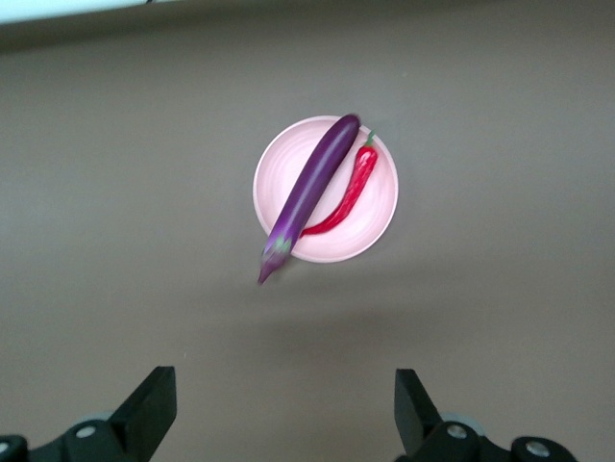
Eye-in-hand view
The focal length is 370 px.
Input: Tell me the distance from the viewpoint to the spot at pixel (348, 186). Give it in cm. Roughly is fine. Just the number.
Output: 51
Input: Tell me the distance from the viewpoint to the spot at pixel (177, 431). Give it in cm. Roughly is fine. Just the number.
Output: 57
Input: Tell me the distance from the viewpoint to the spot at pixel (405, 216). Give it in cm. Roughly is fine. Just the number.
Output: 53
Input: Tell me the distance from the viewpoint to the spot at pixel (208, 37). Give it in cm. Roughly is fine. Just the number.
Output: 53
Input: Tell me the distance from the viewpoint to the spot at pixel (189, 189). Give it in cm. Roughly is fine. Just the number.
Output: 55
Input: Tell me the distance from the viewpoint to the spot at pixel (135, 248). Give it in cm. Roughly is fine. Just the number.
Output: 56
